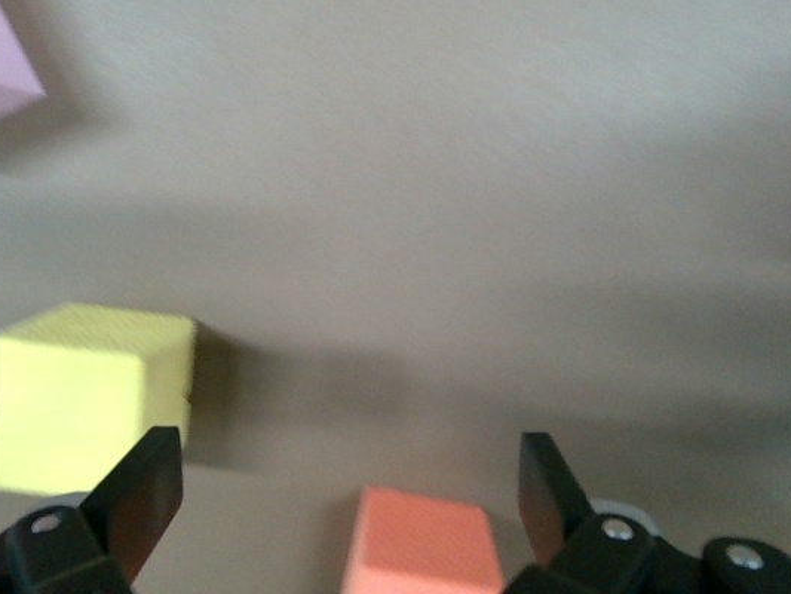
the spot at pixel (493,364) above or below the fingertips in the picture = above
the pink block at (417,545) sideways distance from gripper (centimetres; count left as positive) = -2.3
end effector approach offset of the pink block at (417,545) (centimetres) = 7.6
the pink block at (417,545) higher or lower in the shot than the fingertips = lower
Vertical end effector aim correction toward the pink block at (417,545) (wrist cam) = down
